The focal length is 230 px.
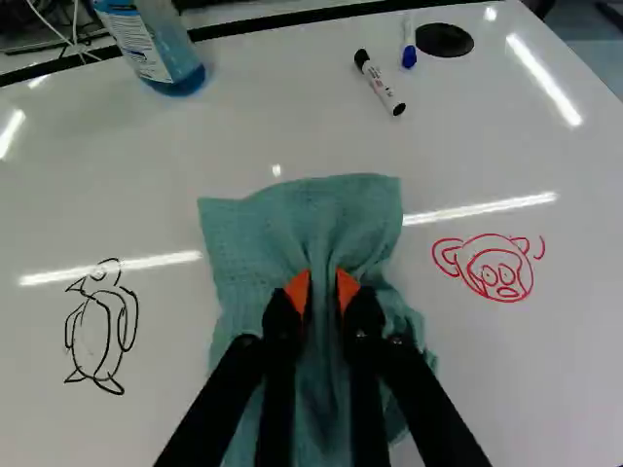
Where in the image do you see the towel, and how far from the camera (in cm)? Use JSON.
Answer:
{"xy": [293, 215], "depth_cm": 20.8}

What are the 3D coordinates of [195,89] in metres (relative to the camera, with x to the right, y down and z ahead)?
(-0.170, -0.210, 0.314)

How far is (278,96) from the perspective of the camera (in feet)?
1.002

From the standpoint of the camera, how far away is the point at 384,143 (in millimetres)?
268

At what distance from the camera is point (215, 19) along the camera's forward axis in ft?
1.233

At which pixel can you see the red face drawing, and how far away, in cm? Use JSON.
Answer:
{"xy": [498, 273], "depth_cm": 20.8}

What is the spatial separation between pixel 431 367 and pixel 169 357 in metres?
0.213

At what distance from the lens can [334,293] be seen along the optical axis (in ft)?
0.561

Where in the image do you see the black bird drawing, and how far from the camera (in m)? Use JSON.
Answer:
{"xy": [93, 336], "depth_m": 0.200}

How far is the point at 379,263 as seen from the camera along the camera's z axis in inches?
7.62

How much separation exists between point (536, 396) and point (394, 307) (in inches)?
5.03

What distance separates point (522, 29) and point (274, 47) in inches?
15.30

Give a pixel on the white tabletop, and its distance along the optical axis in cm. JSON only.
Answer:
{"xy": [535, 380], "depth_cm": 17.5}

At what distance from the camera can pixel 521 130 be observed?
26.8cm

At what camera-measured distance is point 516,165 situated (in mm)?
250

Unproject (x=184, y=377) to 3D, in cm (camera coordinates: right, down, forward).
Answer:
(-10.9, 10.9, 18.6)

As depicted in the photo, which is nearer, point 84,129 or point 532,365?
point 532,365

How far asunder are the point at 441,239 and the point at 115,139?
0.401 m

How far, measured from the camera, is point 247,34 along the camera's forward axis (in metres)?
0.363

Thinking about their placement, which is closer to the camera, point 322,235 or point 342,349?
point 342,349

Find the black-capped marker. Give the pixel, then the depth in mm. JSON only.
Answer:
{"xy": [380, 82], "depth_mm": 287}

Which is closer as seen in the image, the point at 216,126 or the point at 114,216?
the point at 114,216
